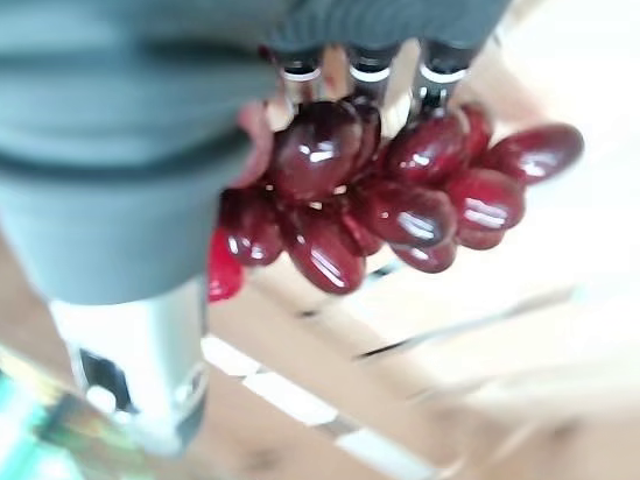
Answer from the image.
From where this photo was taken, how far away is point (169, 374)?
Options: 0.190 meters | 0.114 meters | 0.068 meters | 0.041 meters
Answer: 0.068 meters
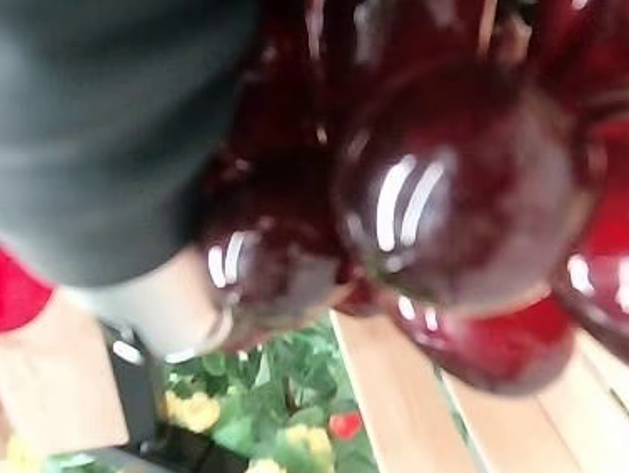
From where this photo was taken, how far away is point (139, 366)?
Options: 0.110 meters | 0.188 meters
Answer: 0.188 meters
